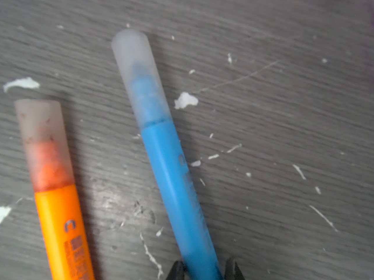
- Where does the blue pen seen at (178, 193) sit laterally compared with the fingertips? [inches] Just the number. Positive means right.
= -0.4
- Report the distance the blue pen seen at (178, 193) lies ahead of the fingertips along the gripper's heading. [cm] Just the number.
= 0.7
